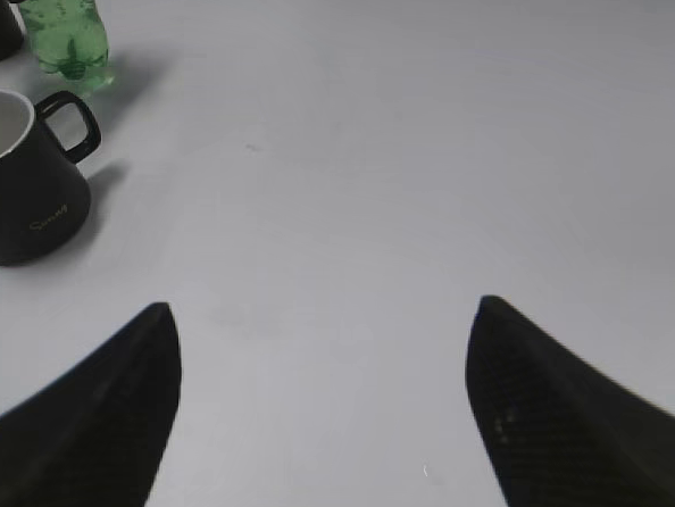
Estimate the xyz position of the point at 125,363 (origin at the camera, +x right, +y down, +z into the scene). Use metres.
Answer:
(-0.035, 0.018, 0.092)

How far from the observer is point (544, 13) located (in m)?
0.564

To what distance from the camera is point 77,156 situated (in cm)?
40.2

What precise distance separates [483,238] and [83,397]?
1.139 ft

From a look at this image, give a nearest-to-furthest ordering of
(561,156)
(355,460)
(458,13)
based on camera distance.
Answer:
1. (355,460)
2. (561,156)
3. (458,13)

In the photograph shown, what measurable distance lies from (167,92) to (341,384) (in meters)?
0.318

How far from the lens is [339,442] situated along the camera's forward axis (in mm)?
319

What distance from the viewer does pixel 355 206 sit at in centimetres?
41.8

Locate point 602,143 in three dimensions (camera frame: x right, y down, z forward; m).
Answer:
(0.214, -0.089, 0.451)

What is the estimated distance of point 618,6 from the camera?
56.8 centimetres

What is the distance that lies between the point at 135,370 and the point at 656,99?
517 millimetres

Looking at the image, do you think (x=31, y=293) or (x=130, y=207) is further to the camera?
(x=130, y=207)

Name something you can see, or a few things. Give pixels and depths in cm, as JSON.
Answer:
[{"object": "mug", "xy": [17, 181], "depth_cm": 34.0}]

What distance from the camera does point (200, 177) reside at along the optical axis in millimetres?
438

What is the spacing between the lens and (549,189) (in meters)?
0.424

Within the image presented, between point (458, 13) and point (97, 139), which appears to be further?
point (458, 13)

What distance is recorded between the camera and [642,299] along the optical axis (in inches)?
14.47

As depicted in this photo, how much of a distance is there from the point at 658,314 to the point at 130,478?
0.357m
